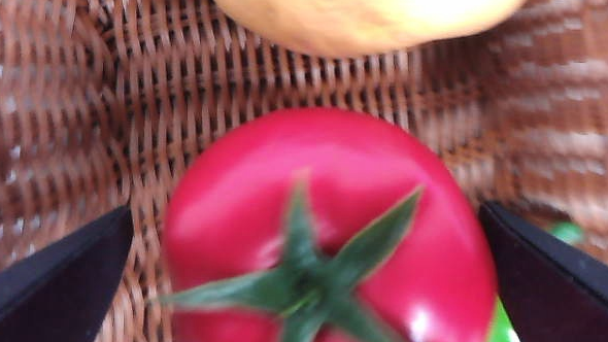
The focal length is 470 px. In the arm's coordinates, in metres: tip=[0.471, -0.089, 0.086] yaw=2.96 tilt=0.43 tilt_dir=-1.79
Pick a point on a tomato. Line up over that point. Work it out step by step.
Tomato: at (326, 239)
Where the gripper would land: (311, 217)
Gap right in the image ≈ 0.003 m
Gap up in the image ≈ 0.001 m
Image right, in the arm's axes = (cos(yaw), sin(yaw)) = (cos(2.96), sin(2.96)) = (-0.984, 0.181)
Image up, in the arm's axes = (-sin(yaw), cos(yaw)) = (-0.181, -0.984)
Move = gap right * image right + gap up * image up = 0.003 * (-0.984, 0.181) + 0.001 * (-0.181, -0.984) = (-0.003, 0.000) m
Target = tip + move = (0.471, -0.089) + (-0.003, 0.000) = (0.468, -0.089) m
Length of the move = sqrt((-0.003)^2 + 0.000^2) = 0.003 m
Lined up to begin with (within 0.02 m)? 0.003 < 0.02, so yes
